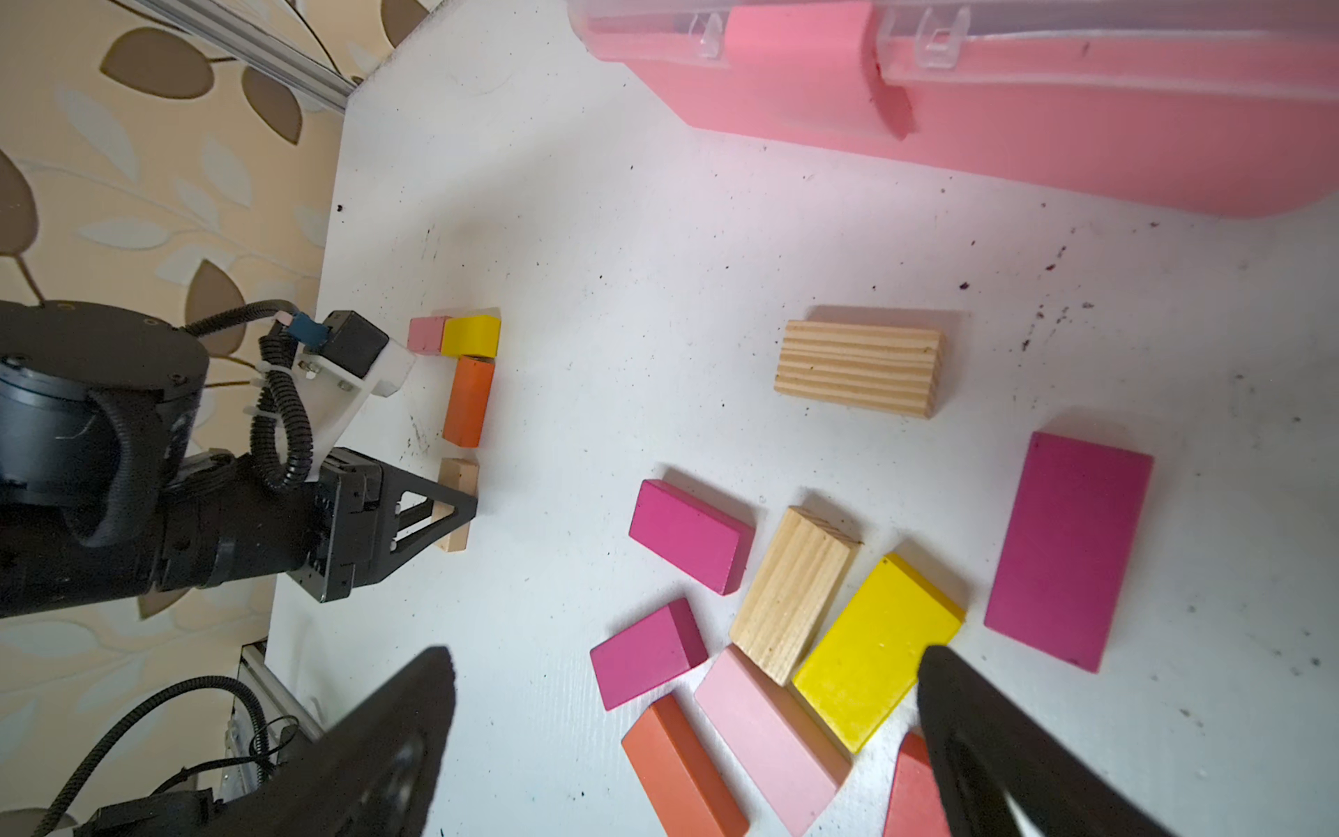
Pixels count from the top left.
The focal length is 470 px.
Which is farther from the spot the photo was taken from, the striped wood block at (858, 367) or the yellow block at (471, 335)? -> the yellow block
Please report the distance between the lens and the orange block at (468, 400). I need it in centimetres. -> 33.9 centimetres
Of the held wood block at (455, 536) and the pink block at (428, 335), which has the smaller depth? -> the held wood block
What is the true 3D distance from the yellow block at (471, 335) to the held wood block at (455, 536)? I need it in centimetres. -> 13.7 centimetres
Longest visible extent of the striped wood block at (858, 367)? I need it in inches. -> 2.4 inches
